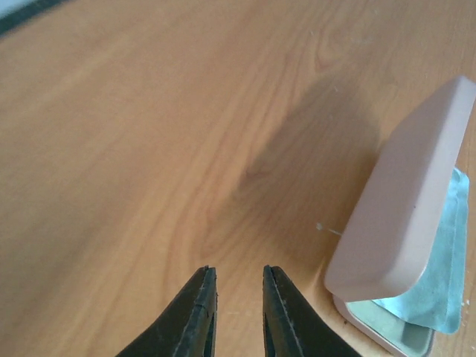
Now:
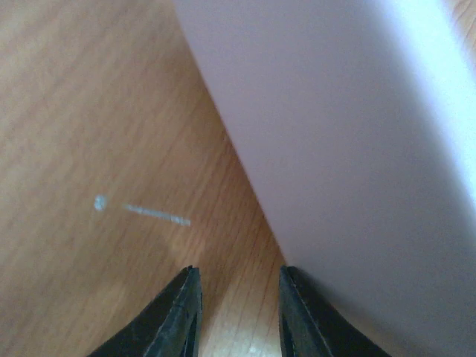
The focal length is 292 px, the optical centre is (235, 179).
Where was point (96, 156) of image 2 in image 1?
[316, 206]
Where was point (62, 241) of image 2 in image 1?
[307, 242]
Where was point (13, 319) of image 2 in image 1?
[294, 272]
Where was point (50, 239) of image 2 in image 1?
[303, 241]
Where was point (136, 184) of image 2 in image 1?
[332, 221]
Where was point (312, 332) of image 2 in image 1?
on the gripper
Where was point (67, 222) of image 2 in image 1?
[308, 234]
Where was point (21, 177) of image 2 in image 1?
[291, 213]
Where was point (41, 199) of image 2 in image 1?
[298, 223]
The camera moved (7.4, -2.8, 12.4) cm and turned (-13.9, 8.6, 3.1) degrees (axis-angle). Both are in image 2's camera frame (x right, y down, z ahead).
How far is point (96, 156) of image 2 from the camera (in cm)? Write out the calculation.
In image 1: (316, 206)
Lens distortion: small
Corrected for the turn = (316, 206) rotated by (13.9, -8.6, -3.1) degrees = (270, 132)
Shift in x = 270 - 96 = 174 px
Pixels from centre = 270 - 235 = 35 px
Depth = (focal length × move right - pixels from centre × move ahead) / shift = (292 × 7.4 - 35 × 12.4) / 174 = (2160.8 - 434) / 174 = 1726.8 / 174 = 9.9 cm
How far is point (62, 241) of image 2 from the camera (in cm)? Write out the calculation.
In image 1: (307, 242)
Lens distortion: small
Corrected for the turn = (307, 242) rotated by (13.9, -8.6, -3.1) degrees = (262, 167)
Shift in x = 262 - 62 = 200 px
Pixels from centre = 262 - 235 = 27 px
Depth = (focal length × move right - pixels from centre × move ahead) / shift = (292 × 7.4 - 27 × 12.4) / 200 = (2160.8 - 334.8) / 200 = 1826 / 200 = 9.1 cm
